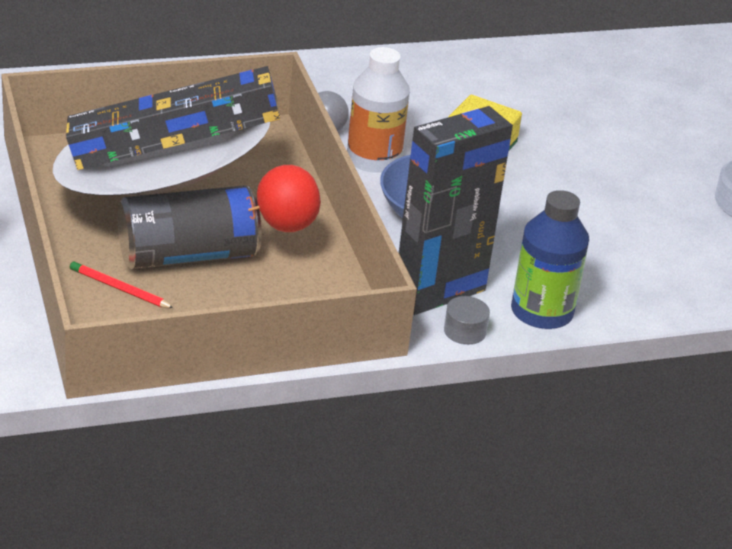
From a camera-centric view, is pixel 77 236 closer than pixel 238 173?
Yes

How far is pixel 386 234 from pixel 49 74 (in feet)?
1.319

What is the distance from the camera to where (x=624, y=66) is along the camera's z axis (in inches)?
77.41

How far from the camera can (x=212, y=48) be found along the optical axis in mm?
3205

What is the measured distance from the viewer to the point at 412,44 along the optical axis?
6.442 feet

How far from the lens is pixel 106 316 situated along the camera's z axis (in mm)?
1531

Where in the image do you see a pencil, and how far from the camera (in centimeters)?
[119, 284], 155.7 centimeters

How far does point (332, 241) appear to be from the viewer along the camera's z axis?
164.9 cm

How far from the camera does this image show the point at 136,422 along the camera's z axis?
2.391m

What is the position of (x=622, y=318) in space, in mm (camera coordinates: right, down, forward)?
(236, 40, 1599)

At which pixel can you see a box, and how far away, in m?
[172, 117], 1.596 m

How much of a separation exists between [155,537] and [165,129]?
786mm

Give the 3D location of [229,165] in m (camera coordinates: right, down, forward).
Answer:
(-0.137, -0.109, 1.735)

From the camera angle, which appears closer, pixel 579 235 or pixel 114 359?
pixel 114 359

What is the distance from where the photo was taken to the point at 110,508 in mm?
2259

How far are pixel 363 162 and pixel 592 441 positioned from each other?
33.11 inches

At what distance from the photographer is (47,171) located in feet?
5.572

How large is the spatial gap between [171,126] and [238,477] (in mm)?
831
